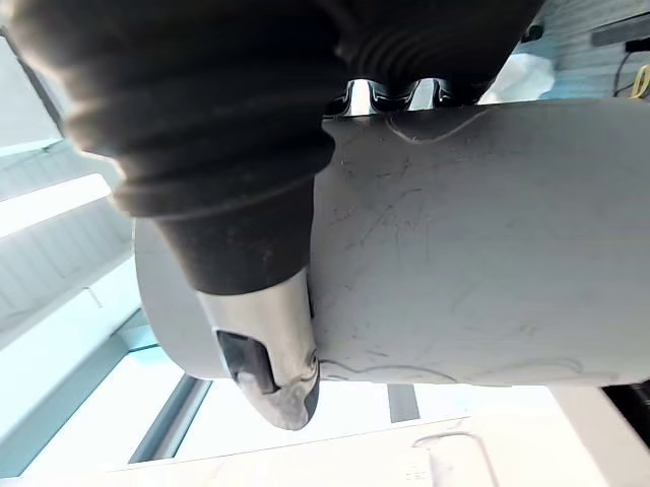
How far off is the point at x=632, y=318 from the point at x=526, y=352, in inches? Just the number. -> 0.9
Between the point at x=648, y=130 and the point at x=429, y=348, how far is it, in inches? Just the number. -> 2.9
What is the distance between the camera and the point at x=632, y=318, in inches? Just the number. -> 2.8
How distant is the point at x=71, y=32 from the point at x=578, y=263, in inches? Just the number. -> 3.9
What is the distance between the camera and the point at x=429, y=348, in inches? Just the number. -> 3.1
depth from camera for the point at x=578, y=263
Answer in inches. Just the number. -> 2.7
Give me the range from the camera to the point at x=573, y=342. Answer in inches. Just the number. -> 3.0
